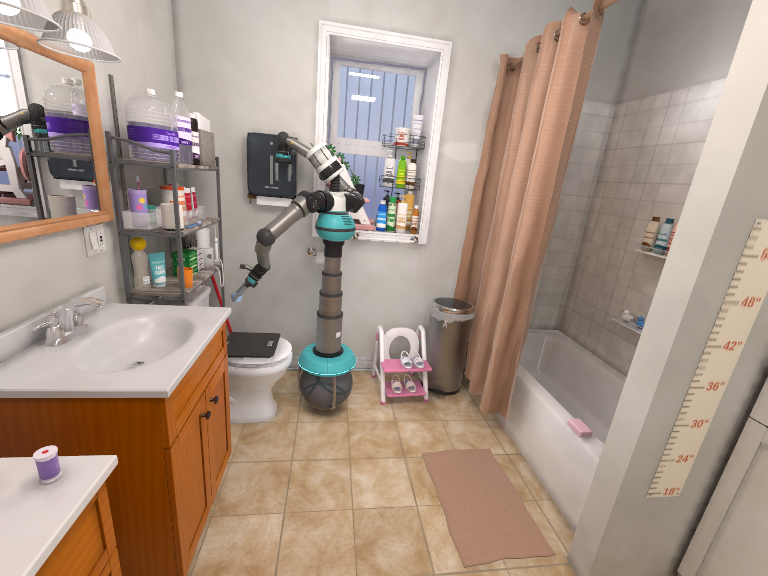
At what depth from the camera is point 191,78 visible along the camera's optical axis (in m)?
2.07

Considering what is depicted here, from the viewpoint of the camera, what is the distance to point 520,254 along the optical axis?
1884mm

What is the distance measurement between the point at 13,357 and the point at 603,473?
1.99 meters

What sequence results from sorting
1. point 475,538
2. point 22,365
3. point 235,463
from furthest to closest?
1. point 235,463
2. point 475,538
3. point 22,365

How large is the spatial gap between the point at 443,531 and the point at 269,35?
2761 mm

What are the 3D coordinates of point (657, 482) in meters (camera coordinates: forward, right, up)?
(1.259, 0.976, -0.694)

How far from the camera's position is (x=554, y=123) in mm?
1692

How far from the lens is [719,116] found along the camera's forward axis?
98.0 cm

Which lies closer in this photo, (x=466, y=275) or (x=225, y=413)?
(x=225, y=413)

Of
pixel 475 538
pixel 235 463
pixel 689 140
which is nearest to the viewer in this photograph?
pixel 475 538

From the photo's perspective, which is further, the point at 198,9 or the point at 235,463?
the point at 198,9

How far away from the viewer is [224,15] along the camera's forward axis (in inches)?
78.77

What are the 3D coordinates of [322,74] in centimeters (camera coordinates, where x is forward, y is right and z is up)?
(214.3, -37.4, 129.8)

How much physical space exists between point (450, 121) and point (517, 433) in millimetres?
2025

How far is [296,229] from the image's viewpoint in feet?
7.91

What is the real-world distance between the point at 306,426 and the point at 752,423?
1981 mm

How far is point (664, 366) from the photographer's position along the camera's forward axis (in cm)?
110.5

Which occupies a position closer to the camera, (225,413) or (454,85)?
(225,413)

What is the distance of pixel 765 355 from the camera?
1.15m

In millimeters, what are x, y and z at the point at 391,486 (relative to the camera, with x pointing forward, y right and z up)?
(1764, 38, -993)

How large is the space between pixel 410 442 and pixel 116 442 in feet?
4.88

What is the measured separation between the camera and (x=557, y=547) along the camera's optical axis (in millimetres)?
1539

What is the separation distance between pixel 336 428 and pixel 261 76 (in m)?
2.16
